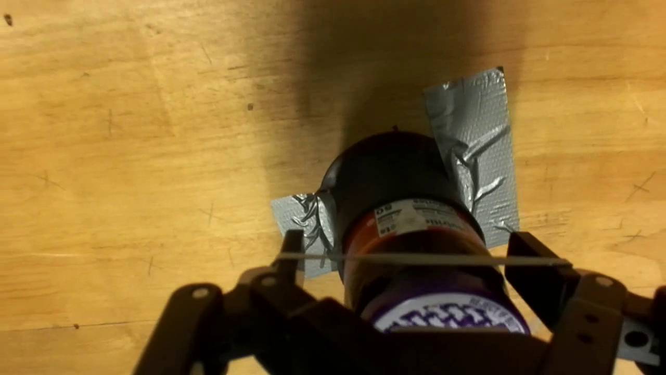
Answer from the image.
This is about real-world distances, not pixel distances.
Straight-line distance, the point at column 565, row 200 to the point at column 594, row 254: 5.6 cm.
The photo places the point at column 195, row 187 at a depth of 26.0 cm.
The point at column 479, row 142 lies at roughly 24.3 cm from the camera.
The depth of the point at column 514, row 221 is 26.7 cm.
